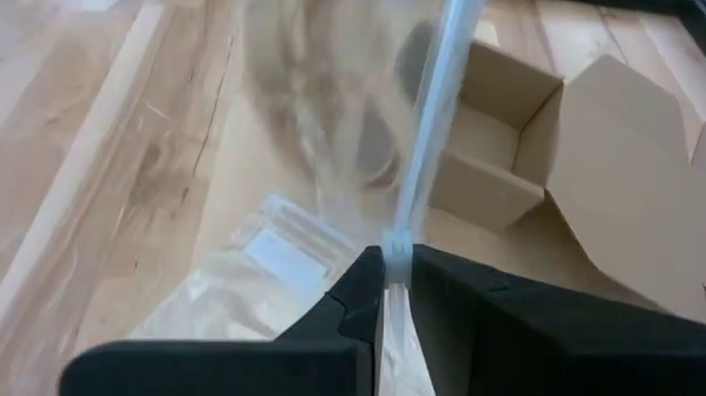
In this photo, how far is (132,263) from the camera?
0.203 meters

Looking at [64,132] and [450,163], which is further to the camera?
[64,132]

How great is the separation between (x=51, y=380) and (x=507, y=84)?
0.306 m

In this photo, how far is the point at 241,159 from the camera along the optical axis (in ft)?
0.805

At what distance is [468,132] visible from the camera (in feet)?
0.904

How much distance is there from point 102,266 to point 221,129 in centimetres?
10.8

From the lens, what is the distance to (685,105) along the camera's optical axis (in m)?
0.339

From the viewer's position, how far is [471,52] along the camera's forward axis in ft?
0.851

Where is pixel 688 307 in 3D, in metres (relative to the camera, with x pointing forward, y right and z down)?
(0.185, 0.165, 0.054)

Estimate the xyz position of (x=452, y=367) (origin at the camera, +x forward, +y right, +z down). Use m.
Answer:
(0.070, 0.018, 0.031)

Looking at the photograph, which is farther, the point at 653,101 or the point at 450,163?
the point at 653,101

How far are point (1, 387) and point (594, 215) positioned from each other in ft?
0.977

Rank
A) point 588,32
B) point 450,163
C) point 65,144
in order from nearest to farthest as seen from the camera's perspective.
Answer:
1. point 450,163
2. point 65,144
3. point 588,32

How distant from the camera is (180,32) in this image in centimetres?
29.8

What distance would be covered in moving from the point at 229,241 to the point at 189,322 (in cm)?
4.7

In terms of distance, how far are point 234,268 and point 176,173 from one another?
73 millimetres

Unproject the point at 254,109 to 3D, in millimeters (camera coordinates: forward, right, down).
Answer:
(268, -69, -62)

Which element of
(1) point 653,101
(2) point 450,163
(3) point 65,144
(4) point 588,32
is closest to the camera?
(2) point 450,163

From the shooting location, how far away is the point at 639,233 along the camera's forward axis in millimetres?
211

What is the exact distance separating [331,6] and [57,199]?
225 millimetres

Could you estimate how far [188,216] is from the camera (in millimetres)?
221

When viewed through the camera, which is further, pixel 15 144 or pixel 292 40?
pixel 292 40

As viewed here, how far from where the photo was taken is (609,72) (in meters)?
0.261
